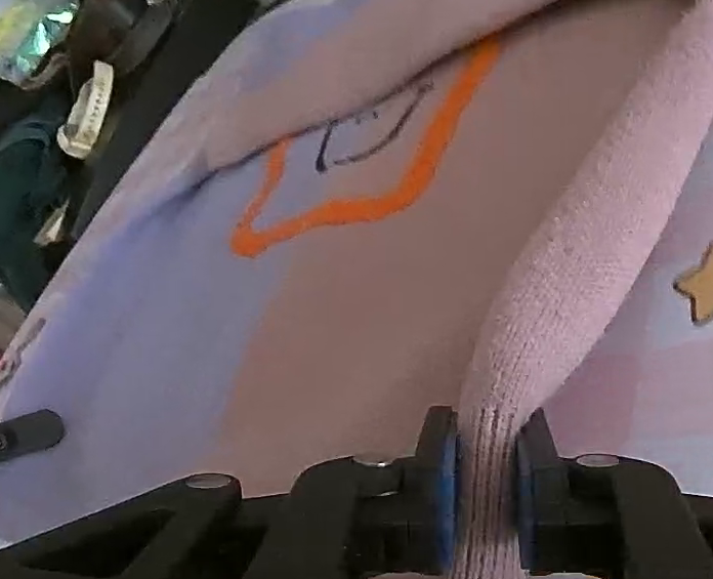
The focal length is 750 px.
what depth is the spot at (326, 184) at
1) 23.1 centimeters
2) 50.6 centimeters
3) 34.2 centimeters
3
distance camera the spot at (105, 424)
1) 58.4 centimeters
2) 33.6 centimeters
2
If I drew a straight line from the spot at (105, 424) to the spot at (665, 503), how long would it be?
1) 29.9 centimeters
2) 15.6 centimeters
1
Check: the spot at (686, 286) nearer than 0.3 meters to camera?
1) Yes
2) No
1
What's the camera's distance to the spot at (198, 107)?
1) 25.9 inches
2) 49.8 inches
1
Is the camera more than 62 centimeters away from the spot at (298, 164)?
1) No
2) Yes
1
